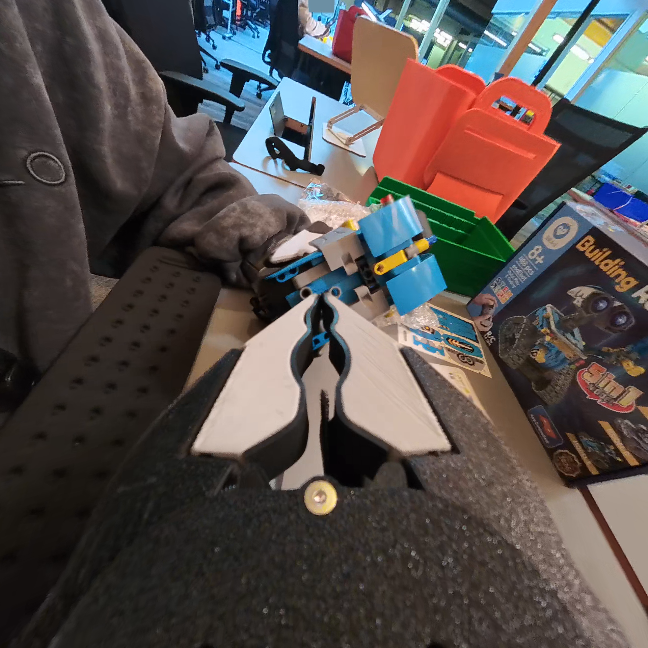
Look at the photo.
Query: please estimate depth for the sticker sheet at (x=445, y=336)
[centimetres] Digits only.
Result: 46.7
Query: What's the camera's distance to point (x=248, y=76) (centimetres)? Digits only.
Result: 116.1
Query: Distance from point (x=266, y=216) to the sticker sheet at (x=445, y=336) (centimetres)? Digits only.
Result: 34.7
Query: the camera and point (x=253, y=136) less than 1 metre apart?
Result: yes
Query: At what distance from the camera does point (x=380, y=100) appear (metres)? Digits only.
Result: 0.946
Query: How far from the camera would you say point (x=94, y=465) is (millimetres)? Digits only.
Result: 189
